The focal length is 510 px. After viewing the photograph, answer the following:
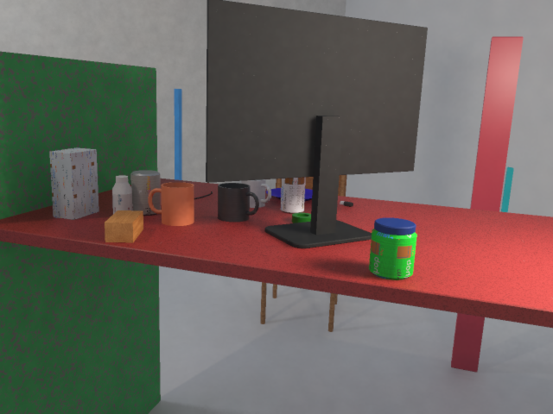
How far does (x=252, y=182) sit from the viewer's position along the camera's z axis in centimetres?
145.4

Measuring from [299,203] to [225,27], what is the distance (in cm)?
56.4

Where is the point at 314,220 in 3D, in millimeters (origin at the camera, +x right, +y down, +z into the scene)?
(88, 31, 1172)

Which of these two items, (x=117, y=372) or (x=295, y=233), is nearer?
(x=295, y=233)

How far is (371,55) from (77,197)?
788mm

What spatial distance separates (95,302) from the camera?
1.63 metres

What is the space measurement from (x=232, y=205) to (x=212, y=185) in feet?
1.67

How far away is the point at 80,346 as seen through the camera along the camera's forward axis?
1.58 meters

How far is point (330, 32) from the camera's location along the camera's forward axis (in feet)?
3.64

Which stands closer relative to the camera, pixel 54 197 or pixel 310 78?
pixel 310 78

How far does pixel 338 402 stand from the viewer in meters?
2.15

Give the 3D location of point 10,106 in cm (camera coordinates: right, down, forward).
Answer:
(-64.4, -24.4, 123.6)

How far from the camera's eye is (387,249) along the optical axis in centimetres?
91.7

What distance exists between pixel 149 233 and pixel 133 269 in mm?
705

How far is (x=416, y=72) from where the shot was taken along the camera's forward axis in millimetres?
1255

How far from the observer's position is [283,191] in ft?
4.62

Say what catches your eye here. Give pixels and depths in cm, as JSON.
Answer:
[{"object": "block", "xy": [123, 226], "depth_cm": 108.5}, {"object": "jar", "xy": [392, 248], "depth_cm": 91.4}, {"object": "mug", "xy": [175, 203], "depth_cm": 122.9}]

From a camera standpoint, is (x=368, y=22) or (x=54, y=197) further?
(x=54, y=197)
